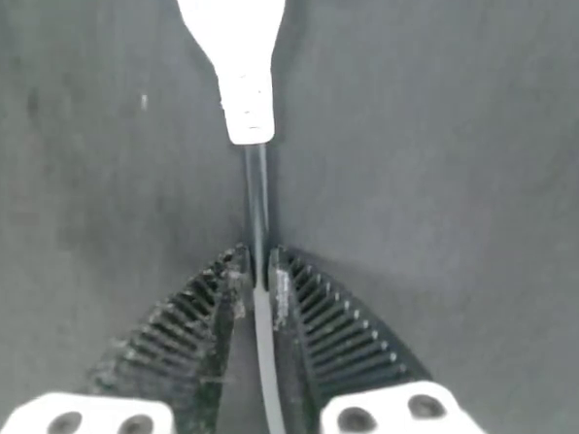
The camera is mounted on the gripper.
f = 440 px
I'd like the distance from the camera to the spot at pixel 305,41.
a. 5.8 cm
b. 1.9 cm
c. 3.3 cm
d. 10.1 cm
d
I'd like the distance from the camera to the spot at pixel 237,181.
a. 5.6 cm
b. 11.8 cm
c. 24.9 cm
b
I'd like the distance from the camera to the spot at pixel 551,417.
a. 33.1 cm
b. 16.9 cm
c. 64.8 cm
b
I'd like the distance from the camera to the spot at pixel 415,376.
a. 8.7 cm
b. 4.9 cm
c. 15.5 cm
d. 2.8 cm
a
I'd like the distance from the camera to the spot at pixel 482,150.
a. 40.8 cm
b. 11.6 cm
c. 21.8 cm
b
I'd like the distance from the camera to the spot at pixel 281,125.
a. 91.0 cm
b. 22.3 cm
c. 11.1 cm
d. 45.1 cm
c
